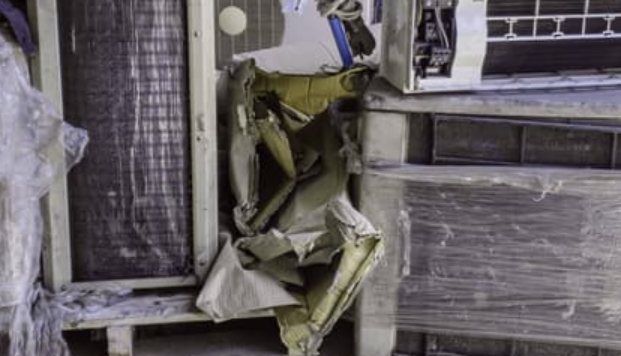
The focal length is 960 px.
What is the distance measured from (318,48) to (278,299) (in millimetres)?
1062

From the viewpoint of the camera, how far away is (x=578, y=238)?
7.32ft

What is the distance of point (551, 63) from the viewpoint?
7.60 feet

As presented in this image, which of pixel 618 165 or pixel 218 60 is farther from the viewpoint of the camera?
pixel 218 60

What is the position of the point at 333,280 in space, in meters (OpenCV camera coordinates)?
(0.05, 0.23, 2.18)

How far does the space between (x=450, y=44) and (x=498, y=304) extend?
619 millimetres

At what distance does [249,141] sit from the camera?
2.46 metres

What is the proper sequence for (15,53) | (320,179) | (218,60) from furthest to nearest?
1. (218,60)
2. (320,179)
3. (15,53)

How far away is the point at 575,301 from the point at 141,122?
109 cm

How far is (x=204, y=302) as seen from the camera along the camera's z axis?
2.21 m

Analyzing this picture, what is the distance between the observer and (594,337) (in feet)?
7.52

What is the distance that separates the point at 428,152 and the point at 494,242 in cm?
26

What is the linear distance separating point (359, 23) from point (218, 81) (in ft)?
1.51

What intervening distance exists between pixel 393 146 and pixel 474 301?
0.41 m

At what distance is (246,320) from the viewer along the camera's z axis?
2446 mm

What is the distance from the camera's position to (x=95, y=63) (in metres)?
2.18

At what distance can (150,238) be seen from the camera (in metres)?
2.31

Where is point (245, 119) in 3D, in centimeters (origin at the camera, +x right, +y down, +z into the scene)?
(-17, -15, 246)

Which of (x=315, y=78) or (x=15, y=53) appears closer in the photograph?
(x=15, y=53)

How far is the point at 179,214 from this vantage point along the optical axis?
230cm

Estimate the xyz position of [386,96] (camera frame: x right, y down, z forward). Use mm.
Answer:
(173, -186, 2205)

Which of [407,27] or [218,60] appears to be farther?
[218,60]

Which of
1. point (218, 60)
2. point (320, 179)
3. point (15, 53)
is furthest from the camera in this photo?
point (218, 60)
